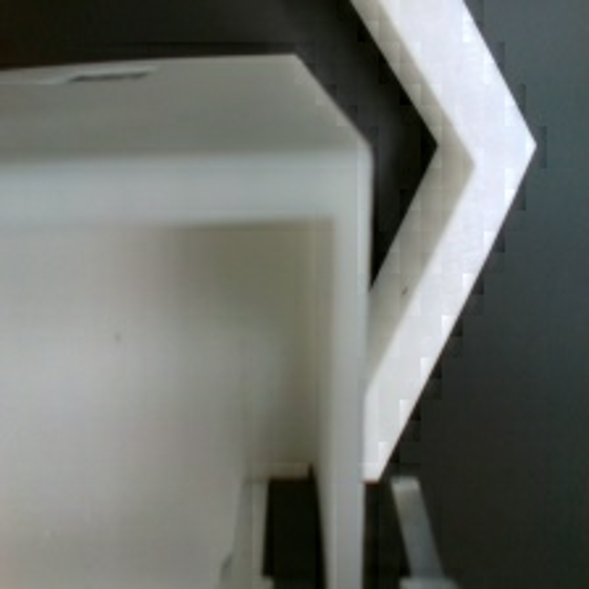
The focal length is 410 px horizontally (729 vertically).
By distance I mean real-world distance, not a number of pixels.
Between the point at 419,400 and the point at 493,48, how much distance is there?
0.100 meters

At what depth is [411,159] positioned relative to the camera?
0.622 ft

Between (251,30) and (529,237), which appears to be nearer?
(251,30)

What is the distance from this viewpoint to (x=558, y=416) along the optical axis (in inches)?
9.20

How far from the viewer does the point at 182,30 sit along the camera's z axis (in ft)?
0.532

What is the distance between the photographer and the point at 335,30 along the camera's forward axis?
0.567 feet

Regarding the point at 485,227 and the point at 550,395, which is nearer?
the point at 485,227

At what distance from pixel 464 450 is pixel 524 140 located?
10.1 cm

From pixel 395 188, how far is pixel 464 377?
2.80 inches

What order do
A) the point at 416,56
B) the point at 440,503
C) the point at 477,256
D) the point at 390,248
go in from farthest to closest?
the point at 440,503 → the point at 390,248 → the point at 477,256 → the point at 416,56

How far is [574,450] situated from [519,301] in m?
0.073

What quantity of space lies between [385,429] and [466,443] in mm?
71

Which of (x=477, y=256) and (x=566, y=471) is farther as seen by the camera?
(x=566, y=471)

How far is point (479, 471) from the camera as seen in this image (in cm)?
23.0

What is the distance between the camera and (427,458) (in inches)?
8.70

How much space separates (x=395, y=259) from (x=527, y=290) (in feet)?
0.256

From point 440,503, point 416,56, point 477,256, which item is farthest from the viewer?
point 440,503

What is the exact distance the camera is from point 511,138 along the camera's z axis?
0.540 ft

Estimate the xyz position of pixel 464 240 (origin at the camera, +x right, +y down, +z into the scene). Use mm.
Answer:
(67, -11, 169)

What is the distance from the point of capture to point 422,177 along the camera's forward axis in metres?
0.192

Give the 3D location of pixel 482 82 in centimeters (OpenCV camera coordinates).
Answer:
(7.0, -4.4, 15.8)

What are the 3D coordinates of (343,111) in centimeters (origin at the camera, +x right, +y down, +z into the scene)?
(1.9, -4.3, 17.9)

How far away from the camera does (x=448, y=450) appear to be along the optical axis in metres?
0.223
